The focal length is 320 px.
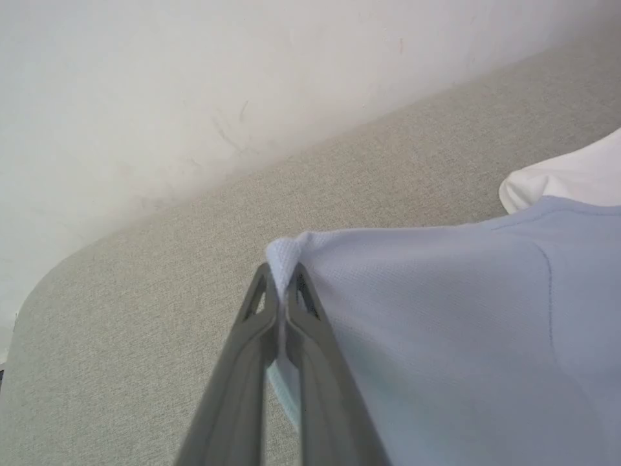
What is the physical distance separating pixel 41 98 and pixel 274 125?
0.282 m

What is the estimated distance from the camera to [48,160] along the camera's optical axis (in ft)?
1.272

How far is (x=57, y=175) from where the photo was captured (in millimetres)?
409

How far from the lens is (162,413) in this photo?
0.736ft

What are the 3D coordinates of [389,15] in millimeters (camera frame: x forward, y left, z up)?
(384, -97, 266)

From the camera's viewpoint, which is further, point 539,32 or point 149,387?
point 539,32

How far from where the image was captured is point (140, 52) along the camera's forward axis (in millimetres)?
330

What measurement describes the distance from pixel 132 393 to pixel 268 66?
37.2 cm

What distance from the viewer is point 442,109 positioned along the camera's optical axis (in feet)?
1.182

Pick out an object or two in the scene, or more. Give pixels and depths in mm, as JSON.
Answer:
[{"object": "white wall", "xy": [74, 98], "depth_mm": 342}]

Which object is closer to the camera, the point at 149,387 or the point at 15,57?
the point at 149,387

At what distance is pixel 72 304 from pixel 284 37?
0.376 metres

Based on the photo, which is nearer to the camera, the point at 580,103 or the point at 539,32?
the point at 580,103

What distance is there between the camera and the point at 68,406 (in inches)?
9.79

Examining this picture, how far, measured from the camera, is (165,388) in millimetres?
234

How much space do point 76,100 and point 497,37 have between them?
1.840 feet

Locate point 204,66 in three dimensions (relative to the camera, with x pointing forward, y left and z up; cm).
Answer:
(36.3, 12.6, 19.7)

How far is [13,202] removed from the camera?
1.369 ft
